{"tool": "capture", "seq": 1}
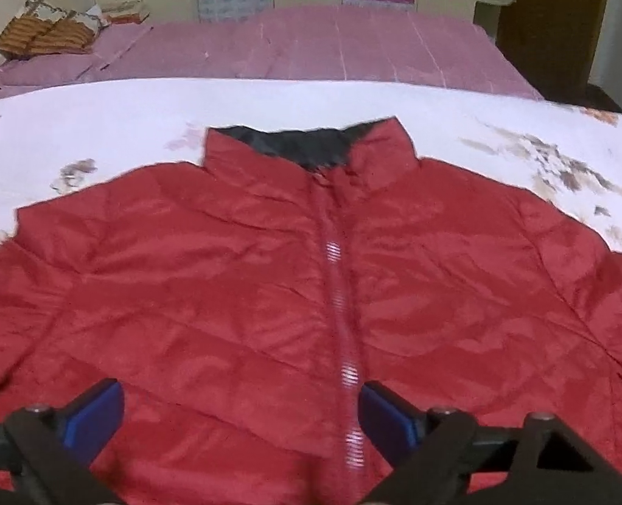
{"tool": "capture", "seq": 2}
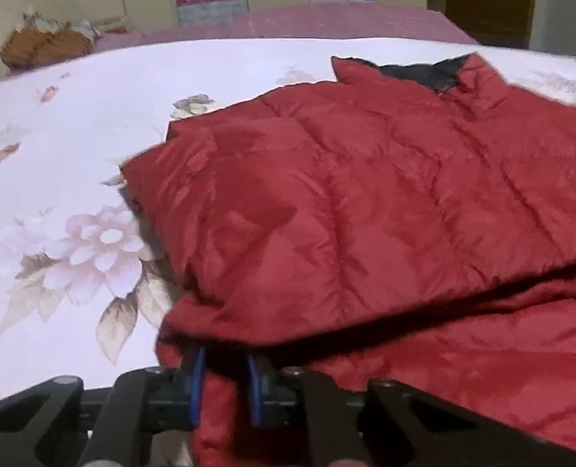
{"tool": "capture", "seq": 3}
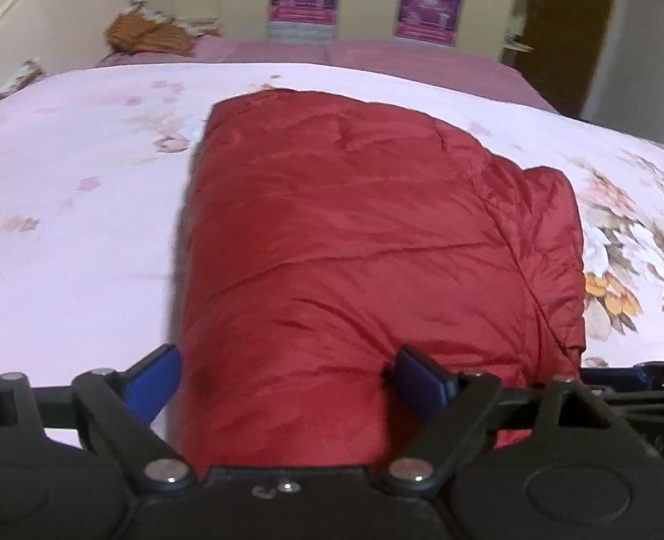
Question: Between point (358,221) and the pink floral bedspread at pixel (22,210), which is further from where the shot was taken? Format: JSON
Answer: {"result": "pink floral bedspread at pixel (22,210)"}

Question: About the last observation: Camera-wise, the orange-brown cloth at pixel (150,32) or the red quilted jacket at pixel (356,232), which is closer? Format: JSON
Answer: {"result": "red quilted jacket"}

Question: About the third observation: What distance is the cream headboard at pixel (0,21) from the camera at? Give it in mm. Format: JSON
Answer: {"result_mm": 644}

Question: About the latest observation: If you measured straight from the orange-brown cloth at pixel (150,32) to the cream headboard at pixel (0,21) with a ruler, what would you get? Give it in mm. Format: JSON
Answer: {"result_mm": 805}

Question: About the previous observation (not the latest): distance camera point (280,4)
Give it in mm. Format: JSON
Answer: {"result_mm": 2172}

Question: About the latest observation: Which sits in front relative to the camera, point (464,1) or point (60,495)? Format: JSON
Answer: {"result": "point (60,495)"}

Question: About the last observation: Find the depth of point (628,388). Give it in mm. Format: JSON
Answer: {"result_mm": 162}

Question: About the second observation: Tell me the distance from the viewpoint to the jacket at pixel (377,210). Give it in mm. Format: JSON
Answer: {"result_mm": 179}

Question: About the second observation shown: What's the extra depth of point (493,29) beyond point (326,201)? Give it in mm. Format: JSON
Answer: {"result_mm": 2575}

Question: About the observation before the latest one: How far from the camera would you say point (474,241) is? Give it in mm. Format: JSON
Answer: {"result_mm": 173}

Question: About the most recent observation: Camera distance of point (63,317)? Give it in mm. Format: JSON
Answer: {"result_mm": 207}

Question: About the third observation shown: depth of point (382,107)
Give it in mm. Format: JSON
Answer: {"result_mm": 299}

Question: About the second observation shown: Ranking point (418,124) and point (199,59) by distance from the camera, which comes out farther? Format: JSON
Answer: {"result": "point (199,59)"}

